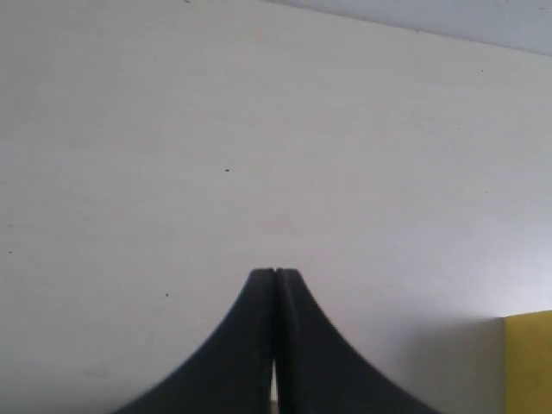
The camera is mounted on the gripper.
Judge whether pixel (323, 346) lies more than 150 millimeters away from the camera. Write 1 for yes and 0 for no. 0
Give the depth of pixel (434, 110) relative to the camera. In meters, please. Roughly 0.304 meters from the viewpoint.
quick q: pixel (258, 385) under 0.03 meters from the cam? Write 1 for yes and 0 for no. 0
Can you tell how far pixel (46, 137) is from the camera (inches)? Around 7.7 inches.
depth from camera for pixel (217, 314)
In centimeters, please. The camera is 19.2 centimeters from pixel (217, 314).
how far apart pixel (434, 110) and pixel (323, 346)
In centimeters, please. They're about 26.2 centimeters apart.
